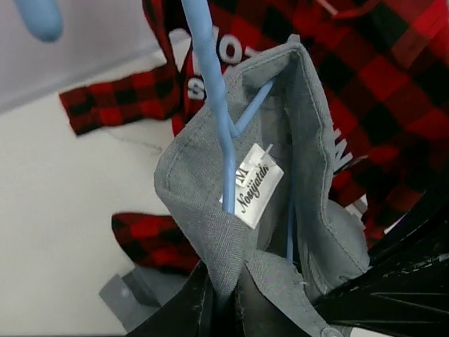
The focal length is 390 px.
I need the plaid shirt seen at (375,69) lined up with the gripper without moving the gripper. Should I move it left or right, as it appears in the image?
left
Quick one: is the plaid shirt seen at (375,69) closer to the lens than the label seen at (250,191), or farther?
farther
right or left: where does the plaid shirt seen at (375,69) have to go to get to the label seen at (250,191)?
left
